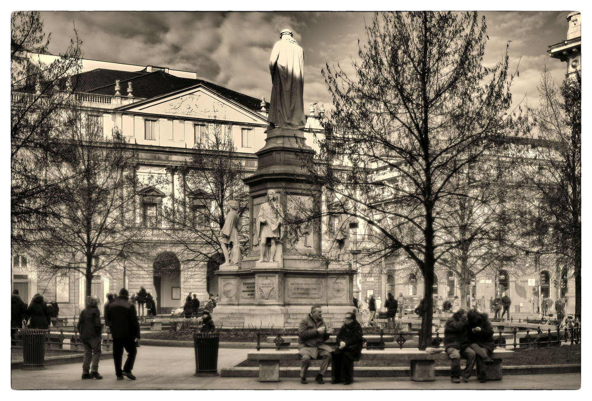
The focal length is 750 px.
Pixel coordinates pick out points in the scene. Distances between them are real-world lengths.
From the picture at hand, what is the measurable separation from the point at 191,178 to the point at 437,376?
24808 millimetres

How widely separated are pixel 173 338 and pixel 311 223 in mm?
8442

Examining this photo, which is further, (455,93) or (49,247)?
(49,247)

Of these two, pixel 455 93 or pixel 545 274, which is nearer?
pixel 455 93

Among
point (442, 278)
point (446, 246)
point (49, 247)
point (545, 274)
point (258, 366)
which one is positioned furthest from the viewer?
point (545, 274)

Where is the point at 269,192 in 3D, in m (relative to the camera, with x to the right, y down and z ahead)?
(-0.72, -0.21, 20.28)

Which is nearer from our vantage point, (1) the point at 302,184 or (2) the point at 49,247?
(1) the point at 302,184

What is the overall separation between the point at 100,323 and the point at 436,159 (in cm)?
725

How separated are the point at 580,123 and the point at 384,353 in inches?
357

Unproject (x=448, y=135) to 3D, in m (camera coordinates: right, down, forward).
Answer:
(3.07, -1.31, 15.11)

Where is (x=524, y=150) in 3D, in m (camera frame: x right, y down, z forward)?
(4.92, -1.08, 16.16)

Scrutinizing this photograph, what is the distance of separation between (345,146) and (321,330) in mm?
4044

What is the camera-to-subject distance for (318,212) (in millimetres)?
15805

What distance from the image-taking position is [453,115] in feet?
48.1

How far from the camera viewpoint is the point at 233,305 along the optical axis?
21453 millimetres

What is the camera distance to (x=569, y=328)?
20.8 metres

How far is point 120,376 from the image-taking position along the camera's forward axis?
13.0 m

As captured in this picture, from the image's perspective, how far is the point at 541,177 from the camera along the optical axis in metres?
22.9

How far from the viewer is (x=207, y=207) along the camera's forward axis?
35750 millimetres

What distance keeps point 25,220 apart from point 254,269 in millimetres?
6575

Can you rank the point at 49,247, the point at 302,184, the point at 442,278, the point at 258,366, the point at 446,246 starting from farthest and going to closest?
the point at 442,278, the point at 49,247, the point at 302,184, the point at 446,246, the point at 258,366

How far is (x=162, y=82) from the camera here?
58656 millimetres

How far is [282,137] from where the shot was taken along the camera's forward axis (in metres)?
21.9
